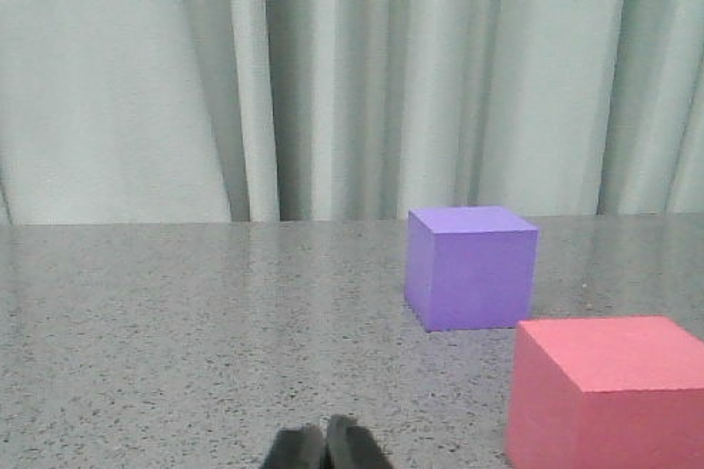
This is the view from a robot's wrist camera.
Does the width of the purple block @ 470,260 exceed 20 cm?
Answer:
No
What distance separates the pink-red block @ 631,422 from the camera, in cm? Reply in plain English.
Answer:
22.3 cm or so.
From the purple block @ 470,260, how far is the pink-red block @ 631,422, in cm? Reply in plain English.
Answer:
About 18.5 cm.
